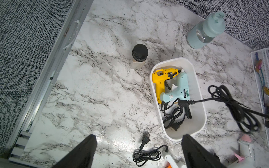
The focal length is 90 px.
Could you tell me whether the teal bottle seen at (206,30) would fit into a gap 20 centimeters wide?
Answer:
Yes
Estimate the distance that separates the yellow glue gun seen at (161,78) and the black-lidded jar seen at (139,55). Round it.
Answer:
The distance is about 12 centimeters.
